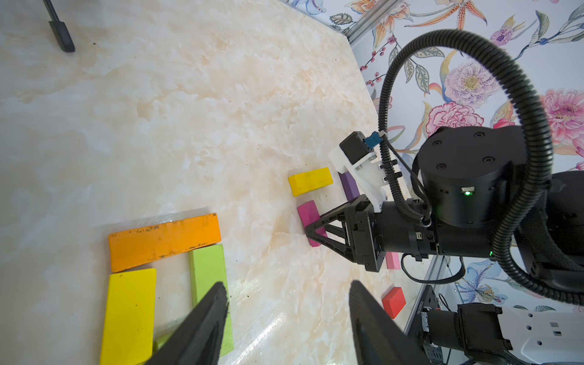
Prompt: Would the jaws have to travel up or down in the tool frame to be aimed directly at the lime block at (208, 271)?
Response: Down.

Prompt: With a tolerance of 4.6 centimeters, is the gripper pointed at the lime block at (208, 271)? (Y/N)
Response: N.

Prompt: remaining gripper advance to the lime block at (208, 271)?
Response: ~7 centimeters.

